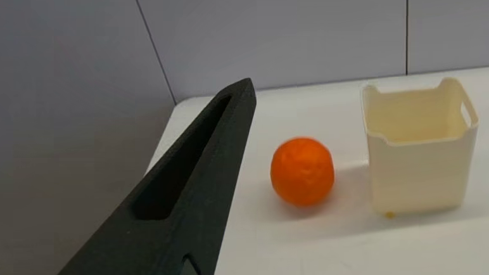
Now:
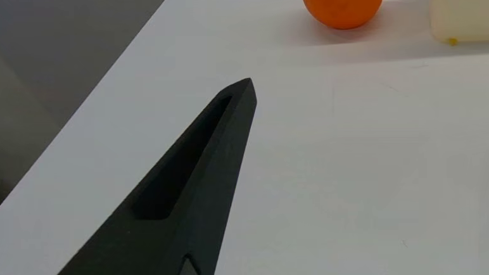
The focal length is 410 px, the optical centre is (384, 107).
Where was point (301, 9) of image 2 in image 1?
[268, 187]
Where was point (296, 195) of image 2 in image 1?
out of view
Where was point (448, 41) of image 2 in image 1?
[386, 215]
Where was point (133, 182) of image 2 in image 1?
out of view
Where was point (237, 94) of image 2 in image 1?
on the gripper
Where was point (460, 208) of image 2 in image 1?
out of view
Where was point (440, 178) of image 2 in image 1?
out of view
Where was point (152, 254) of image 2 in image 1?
on the gripper
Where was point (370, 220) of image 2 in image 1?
out of view
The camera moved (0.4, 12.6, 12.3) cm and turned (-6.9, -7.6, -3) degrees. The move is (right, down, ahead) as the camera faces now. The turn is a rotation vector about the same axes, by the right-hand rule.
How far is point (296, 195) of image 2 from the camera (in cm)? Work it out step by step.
Match in image 1: out of view, so can't triangulate
Depth ~ 24.6 cm
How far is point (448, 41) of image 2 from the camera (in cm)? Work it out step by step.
Match in image 1: (386, 215)
Lens distortion: small
Without the rotation = (386, 215) rotated by (6.9, 7.6, 3) degrees = (436, 166)
Disparity in y = 166 - 41 = 125 px
Pixels from centre = 166 - 107 = 59 px
Depth = (focal length * move down - pixels from centre * move ahead) / disparity = (410 * 12.6 - 59 * 12.3) / 125 = (5166 - 725.7) / 125 = 4440.3 / 125 = 35.5 cm
